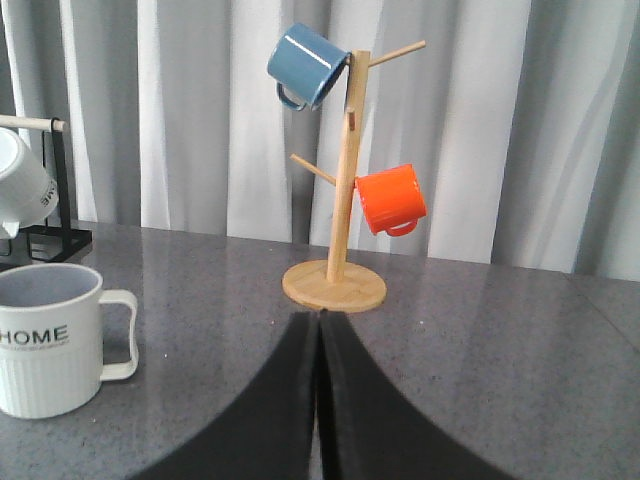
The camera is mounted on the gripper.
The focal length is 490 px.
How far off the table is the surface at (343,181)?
0.141 m
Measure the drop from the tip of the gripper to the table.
0.208 m
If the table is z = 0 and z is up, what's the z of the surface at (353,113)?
0.220 m
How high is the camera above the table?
0.277 m
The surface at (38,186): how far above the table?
0.105 m
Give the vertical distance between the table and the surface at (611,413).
0.000 m
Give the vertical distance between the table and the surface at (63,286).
0.077 m
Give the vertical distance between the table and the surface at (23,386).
0.034 m
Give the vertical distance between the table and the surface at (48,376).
0.041 m
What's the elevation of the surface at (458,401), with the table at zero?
0.000 m
